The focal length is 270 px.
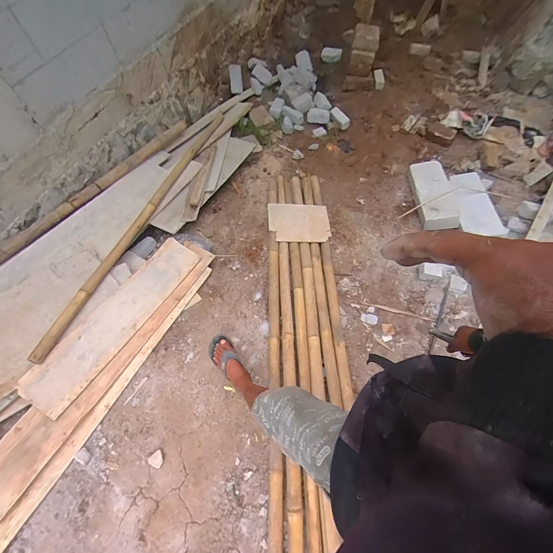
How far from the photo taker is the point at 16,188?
1320 millimetres

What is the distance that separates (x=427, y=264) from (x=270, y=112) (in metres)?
1.710

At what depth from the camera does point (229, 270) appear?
1490mm

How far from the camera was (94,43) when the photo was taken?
1395 mm

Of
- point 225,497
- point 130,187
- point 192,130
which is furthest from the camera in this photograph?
point 192,130

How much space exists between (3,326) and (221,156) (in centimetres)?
148.0

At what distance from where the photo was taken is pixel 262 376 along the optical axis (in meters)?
1.211

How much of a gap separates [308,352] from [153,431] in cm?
70.4

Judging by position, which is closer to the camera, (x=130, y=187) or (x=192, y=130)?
(x=130, y=187)

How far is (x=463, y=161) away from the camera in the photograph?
2.006 metres

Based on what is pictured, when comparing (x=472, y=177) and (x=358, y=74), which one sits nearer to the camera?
(x=472, y=177)

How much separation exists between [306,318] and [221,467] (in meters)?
0.700

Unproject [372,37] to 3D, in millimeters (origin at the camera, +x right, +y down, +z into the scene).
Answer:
(770, -1910, 2181)

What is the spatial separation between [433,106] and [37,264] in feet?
9.353

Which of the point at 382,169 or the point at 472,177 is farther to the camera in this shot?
the point at 382,169

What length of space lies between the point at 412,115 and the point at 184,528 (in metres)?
2.911

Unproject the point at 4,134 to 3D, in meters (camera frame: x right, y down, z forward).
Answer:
(-1.215, -0.636, 1.217)

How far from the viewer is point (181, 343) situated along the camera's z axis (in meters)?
1.257

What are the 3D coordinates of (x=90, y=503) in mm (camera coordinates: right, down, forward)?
(-650, 793, 953)

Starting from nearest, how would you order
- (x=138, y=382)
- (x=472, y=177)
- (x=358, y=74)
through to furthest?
(x=138, y=382) < (x=472, y=177) < (x=358, y=74)

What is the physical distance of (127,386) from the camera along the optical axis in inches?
44.97

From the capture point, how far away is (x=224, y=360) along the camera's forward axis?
1110 millimetres

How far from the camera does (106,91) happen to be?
1526mm
